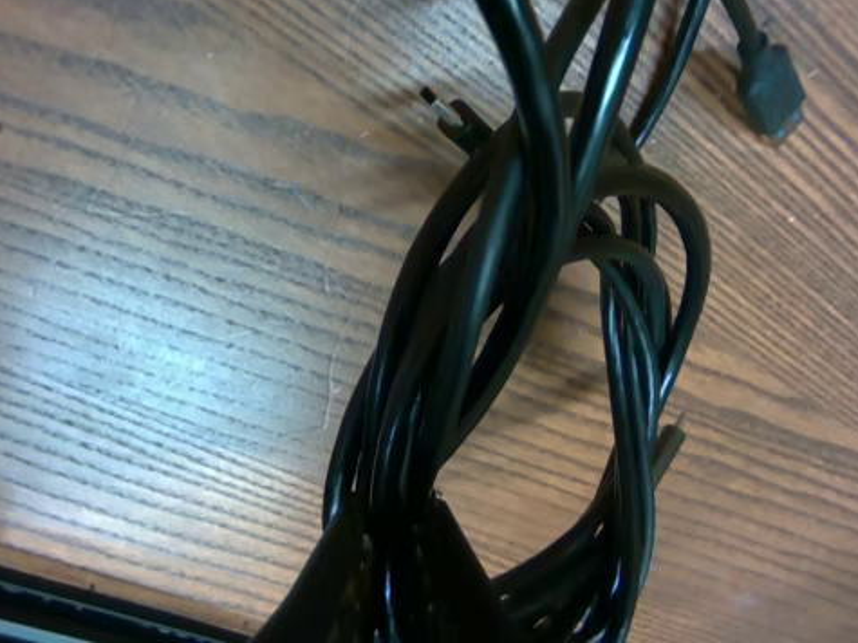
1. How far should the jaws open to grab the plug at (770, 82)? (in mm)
18 millimeters
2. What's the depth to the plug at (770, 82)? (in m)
0.168 meters
